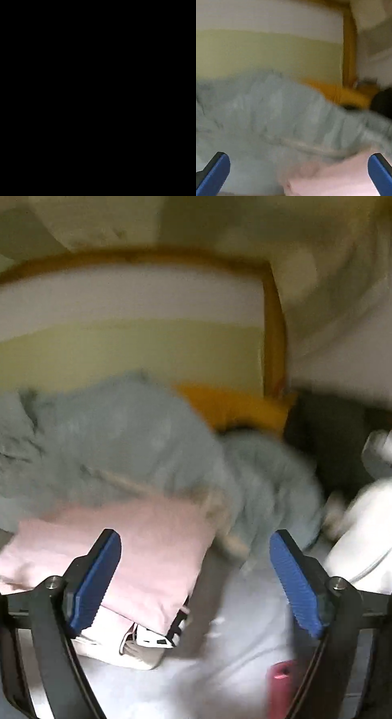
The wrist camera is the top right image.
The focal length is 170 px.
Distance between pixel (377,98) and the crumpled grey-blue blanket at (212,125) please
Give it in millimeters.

Close to 728 mm.

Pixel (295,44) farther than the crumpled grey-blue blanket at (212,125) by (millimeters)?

Just about 512 mm.

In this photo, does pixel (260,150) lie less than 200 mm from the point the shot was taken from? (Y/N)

N

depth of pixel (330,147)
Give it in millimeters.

478 mm from the camera.

